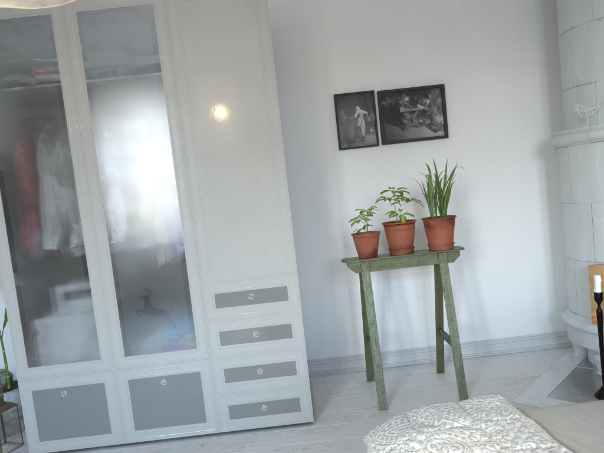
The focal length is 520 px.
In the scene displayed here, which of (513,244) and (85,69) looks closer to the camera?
(513,244)

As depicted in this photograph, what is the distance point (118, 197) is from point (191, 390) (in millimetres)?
2904

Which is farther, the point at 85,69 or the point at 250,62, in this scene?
the point at 85,69

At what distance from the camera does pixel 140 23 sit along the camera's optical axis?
5.44m

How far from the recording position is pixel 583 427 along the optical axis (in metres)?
1.24

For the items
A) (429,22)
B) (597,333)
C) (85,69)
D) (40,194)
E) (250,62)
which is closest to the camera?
(250,62)

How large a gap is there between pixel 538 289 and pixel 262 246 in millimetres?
1924

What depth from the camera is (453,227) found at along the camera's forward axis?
281 cm

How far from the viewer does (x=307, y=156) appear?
3.27 metres

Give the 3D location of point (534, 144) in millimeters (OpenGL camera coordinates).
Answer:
(1467, 579, -3298)

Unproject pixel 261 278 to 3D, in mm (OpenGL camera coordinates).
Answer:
(-199, -209, -2572)

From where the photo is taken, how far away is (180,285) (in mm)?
5034

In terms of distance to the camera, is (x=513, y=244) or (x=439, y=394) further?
(x=513, y=244)

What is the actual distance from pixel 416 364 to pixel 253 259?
1.42m

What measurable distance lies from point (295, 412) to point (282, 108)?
1.79 meters

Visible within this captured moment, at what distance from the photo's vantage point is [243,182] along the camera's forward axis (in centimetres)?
253

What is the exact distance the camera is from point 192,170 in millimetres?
2522

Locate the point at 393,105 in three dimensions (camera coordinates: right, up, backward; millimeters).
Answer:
(568, 810, -3237)

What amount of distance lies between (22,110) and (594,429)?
19.1 feet

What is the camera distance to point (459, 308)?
3371 mm

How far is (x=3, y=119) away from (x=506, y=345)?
5.21 metres

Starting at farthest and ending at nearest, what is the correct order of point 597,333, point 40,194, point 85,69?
point 85,69, point 40,194, point 597,333

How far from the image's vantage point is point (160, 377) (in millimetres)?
2604
